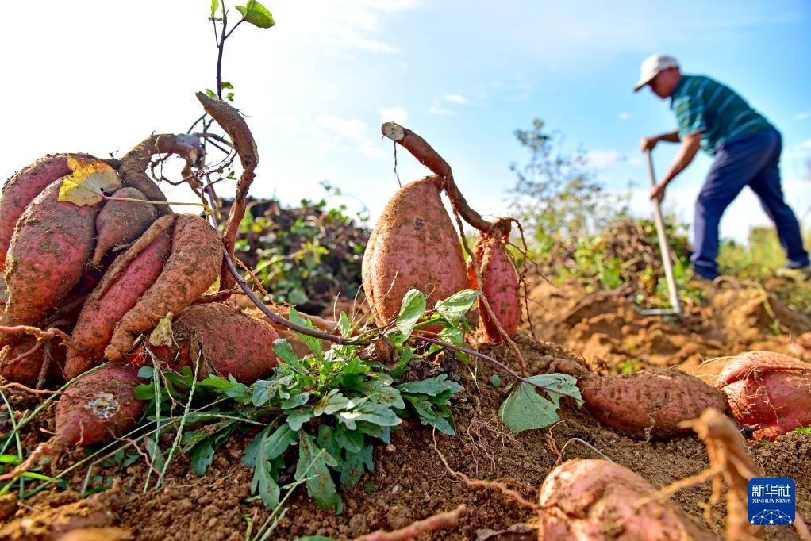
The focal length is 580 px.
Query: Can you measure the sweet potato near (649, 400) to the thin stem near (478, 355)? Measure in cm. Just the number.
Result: 22.5
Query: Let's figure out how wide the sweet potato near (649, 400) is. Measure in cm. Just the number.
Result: 7.7
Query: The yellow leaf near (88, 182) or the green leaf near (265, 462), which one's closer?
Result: green leaf
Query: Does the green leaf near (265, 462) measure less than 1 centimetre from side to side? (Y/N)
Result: N
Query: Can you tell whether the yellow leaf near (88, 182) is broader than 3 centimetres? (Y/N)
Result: Y
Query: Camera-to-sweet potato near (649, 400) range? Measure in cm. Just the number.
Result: 64.8
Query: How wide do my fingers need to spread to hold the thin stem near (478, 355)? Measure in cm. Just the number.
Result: 0.3
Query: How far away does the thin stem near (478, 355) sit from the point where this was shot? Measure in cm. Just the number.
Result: 56.8
